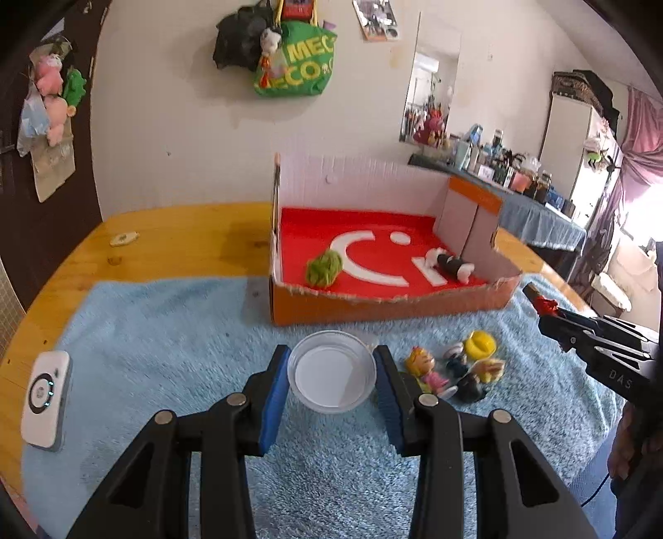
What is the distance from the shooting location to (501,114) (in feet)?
3.002

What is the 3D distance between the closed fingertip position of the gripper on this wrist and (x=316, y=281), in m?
0.136

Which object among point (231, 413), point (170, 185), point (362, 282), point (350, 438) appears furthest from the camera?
point (170, 185)

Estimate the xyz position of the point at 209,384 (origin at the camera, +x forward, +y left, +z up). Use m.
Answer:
(0.160, 0.087, -0.073)

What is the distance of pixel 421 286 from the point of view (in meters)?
0.292

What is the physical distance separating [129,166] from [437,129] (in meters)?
1.568

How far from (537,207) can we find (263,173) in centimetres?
134.2

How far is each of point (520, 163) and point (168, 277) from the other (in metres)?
1.607

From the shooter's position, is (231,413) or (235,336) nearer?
(231,413)

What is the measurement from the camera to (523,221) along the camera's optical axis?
0.828 meters

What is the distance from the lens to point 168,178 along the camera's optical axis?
3.355ft

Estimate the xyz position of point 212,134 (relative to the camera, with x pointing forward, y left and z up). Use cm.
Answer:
(96.8, 55.3, 69.8)

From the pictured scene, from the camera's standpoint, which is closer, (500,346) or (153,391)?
(153,391)

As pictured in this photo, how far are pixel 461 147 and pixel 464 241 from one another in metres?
1.047

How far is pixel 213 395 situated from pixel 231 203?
0.383m

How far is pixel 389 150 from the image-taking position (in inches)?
43.56

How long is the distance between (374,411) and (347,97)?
4.027 ft

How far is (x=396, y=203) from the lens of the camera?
0.371 metres

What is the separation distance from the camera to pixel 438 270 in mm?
324

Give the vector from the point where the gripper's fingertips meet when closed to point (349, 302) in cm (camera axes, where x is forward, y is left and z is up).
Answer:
(7.1, -1.6, 1.9)

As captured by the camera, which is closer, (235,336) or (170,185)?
(235,336)

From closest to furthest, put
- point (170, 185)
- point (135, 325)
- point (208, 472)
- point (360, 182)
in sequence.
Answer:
point (208, 472)
point (135, 325)
point (360, 182)
point (170, 185)

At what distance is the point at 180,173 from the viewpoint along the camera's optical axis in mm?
1031

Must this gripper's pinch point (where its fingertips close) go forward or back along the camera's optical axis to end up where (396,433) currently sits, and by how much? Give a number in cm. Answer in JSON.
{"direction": "back", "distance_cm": 6.0}

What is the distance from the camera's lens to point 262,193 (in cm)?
120.3

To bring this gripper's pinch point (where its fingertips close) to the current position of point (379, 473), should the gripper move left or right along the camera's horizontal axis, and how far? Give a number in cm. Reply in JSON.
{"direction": "right", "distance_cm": 3.0}

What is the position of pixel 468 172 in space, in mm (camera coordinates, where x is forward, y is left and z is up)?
(1112, -732, 582)
